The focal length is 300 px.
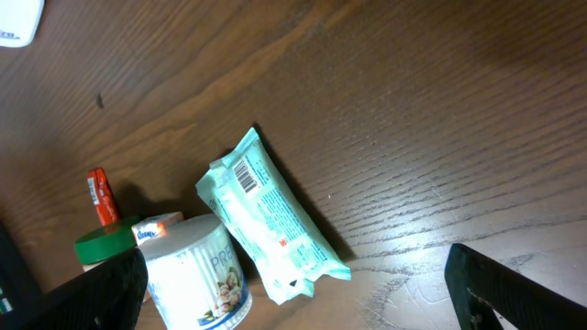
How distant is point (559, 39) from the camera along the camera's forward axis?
0.144 meters

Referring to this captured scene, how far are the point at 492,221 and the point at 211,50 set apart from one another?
0.755 ft

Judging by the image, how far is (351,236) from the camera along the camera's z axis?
0.739ft

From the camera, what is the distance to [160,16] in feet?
0.815

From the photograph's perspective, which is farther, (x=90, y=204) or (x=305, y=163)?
(x=90, y=204)

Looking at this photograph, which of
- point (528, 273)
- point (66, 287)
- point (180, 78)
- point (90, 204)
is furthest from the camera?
point (90, 204)

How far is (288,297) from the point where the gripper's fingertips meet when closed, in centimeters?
17.3

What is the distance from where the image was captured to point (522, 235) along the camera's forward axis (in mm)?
174

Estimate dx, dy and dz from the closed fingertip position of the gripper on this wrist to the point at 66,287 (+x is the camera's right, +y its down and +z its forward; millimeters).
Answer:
(-50, -7, -29)

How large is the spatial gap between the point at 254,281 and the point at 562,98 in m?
0.266

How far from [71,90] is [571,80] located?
43.3 cm

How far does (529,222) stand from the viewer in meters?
0.170

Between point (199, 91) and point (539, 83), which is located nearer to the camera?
point (539, 83)

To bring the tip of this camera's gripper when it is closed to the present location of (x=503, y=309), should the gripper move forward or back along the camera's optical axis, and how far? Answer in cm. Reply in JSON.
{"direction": "back", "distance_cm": 2.3}

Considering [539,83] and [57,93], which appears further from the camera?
[57,93]

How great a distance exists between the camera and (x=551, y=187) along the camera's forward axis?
6.35 inches

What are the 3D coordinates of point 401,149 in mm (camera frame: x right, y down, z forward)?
(71, -9, 191)

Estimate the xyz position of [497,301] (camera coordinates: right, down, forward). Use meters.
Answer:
(0.052, 0.034, 0.074)

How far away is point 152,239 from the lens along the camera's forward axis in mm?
271

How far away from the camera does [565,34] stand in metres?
0.142

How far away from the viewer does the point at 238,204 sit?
23.6 centimetres

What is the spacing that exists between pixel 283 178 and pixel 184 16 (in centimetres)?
15.3

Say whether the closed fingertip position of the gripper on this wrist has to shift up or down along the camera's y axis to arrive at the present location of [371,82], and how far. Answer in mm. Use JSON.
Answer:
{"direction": "up", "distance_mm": 86}

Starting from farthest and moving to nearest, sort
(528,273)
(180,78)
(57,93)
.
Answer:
(57,93) → (180,78) → (528,273)

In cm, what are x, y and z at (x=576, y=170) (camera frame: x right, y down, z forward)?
(15.0, 0.4, 15.5)

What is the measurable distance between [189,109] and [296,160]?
0.110 meters

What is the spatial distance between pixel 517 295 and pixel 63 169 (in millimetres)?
479
